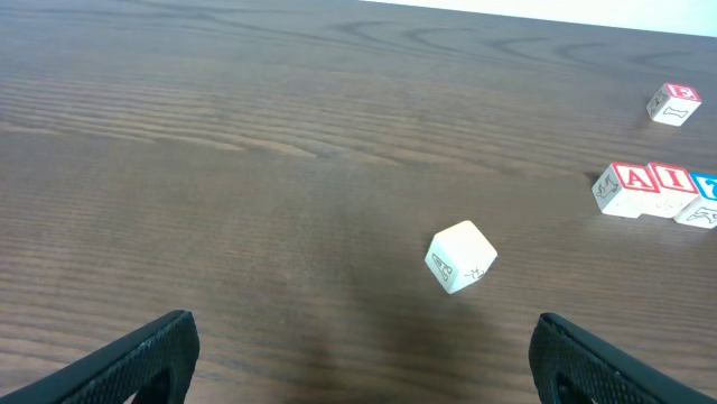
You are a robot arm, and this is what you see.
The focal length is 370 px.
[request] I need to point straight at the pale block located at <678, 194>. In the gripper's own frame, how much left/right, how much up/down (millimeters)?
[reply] 243 millimeters right, 44 millimeters down
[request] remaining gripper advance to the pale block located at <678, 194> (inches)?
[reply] 7.1 inches
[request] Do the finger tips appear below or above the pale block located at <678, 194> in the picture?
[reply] below
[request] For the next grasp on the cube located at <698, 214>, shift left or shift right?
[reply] right
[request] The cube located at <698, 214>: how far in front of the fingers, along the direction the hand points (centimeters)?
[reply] 18.2 centimeters
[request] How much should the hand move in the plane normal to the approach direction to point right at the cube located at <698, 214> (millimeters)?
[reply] 268 millimeters right, 62 millimeters down
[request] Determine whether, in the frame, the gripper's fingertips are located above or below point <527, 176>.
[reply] below
